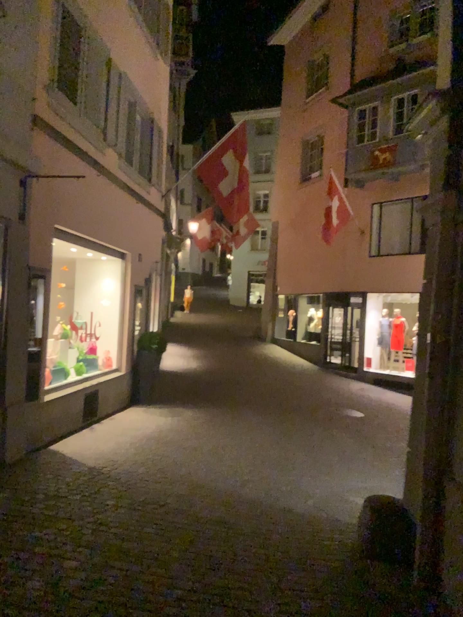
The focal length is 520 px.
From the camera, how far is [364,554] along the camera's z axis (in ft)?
12.2

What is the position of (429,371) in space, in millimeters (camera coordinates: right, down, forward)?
(1345, 470, 3500)

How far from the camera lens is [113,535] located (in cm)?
378

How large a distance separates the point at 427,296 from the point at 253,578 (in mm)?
2239

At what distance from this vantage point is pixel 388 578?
342cm

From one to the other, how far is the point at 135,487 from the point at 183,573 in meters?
1.60

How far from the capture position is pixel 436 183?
386 cm

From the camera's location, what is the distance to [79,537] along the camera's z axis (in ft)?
12.0

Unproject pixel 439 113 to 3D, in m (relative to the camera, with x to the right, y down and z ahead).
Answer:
(1.52, -1.38, 3.79)

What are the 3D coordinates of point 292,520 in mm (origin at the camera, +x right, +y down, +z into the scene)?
(530, 1897, 4480)

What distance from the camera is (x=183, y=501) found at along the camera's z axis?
4660 mm

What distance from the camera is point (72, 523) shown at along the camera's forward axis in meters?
3.89

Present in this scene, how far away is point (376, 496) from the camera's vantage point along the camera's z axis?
13.0 feet

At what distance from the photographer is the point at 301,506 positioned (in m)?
4.78
